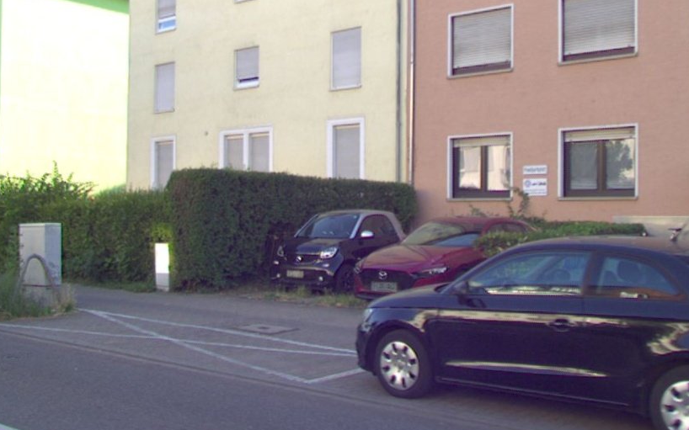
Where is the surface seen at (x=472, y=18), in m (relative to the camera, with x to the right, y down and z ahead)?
(3.10, -4.71, 20.70)

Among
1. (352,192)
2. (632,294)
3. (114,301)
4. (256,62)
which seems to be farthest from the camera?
(256,62)

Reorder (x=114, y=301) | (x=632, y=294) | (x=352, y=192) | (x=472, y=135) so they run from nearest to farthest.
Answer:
(x=632, y=294), (x=114, y=301), (x=352, y=192), (x=472, y=135)

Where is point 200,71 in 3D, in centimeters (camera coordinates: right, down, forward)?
(-470, -454, 2690)

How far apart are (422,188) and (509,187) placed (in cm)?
231

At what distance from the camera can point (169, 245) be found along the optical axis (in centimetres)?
1578

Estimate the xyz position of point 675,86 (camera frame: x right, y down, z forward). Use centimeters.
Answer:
(676, -258, 1752)

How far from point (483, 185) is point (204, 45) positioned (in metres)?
11.1

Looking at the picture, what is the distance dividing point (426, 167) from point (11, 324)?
11995 mm

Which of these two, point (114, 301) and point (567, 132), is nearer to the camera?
point (114, 301)

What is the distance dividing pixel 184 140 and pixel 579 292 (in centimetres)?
2224

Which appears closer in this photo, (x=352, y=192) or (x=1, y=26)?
(x=352, y=192)

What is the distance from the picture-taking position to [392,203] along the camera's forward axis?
20149 mm

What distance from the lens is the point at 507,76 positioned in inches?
784

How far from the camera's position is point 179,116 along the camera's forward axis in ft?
90.2

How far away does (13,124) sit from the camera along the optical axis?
35039 mm

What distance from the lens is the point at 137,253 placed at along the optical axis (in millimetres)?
16661

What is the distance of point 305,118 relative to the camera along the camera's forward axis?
78.5ft

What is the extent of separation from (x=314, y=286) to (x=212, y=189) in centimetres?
262

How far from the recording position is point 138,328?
37.9 ft

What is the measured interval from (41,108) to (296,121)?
1696 cm

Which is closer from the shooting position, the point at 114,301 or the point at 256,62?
the point at 114,301

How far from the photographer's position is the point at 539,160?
19394mm
